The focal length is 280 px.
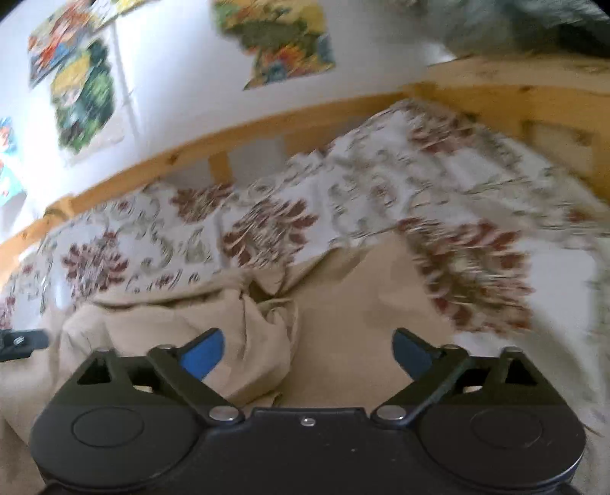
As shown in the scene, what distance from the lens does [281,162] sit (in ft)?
2.135

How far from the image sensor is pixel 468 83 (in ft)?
1.401

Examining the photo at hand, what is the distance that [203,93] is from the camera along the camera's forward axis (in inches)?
23.42

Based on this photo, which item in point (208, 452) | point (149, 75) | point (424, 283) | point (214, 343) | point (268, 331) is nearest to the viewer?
point (208, 452)

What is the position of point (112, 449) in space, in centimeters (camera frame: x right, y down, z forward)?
(-3.8, 3.6, 3.6)

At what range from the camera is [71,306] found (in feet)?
1.210

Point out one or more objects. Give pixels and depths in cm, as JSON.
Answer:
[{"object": "bedspread", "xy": [153, 244], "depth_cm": 52.6}]

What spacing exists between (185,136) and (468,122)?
661 millimetres

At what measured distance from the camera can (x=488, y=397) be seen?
0.181 ft

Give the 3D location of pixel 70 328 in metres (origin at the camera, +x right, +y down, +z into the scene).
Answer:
(-0.282, 0.078, 0.240)

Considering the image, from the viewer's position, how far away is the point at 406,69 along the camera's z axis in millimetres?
601

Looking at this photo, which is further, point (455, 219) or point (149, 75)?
point (149, 75)

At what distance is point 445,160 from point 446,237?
18.5cm

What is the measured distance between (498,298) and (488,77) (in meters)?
0.450

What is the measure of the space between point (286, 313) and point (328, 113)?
0.516 metres

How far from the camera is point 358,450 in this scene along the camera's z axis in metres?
0.044

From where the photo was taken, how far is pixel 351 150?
482mm

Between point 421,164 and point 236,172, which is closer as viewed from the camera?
point 421,164
